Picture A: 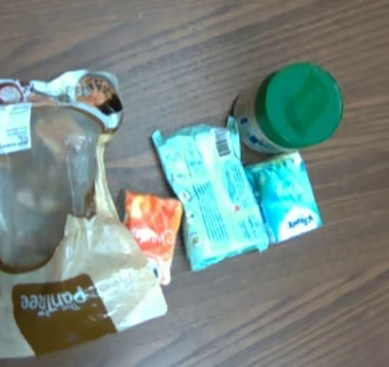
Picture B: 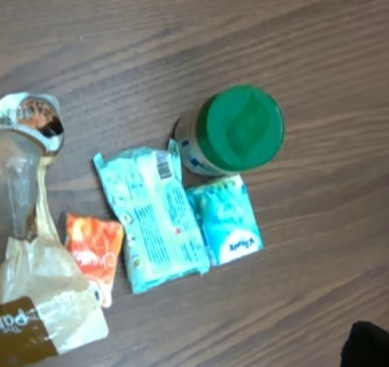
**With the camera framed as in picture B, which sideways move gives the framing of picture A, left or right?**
left

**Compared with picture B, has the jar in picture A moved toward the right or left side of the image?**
right

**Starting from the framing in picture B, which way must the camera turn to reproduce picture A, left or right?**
left

